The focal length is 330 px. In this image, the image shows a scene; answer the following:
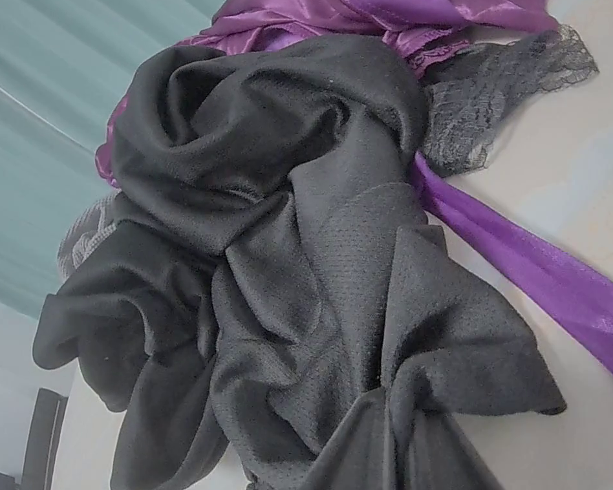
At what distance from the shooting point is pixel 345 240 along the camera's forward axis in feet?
0.351

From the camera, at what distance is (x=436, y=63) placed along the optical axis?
146 millimetres

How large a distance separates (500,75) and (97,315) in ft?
0.705

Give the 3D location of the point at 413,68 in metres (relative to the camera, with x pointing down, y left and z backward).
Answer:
(-0.090, -0.051, -0.151)

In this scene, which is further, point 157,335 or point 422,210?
point 157,335

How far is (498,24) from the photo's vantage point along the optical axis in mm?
111

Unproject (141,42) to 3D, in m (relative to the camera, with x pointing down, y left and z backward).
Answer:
(-0.764, 0.687, -1.160)

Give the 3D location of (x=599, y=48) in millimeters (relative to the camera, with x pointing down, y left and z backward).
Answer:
(-75, -106, -81)

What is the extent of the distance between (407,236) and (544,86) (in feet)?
0.260

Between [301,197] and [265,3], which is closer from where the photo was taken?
[301,197]

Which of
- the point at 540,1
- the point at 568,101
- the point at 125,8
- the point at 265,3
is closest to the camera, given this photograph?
the point at 568,101

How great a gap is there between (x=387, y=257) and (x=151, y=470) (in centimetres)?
13.2

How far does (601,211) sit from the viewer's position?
0.222 feet

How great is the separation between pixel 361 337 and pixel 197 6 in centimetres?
142.1

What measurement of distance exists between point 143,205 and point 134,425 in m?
0.111

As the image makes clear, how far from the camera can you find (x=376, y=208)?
10.5 cm

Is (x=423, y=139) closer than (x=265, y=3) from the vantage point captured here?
Yes

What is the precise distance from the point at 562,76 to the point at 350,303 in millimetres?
112

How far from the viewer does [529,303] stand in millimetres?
78

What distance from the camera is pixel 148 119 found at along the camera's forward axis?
0.526 feet

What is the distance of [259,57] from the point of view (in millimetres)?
179

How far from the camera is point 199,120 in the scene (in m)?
0.167

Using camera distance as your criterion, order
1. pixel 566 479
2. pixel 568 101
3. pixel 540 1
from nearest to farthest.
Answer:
pixel 566 479
pixel 568 101
pixel 540 1
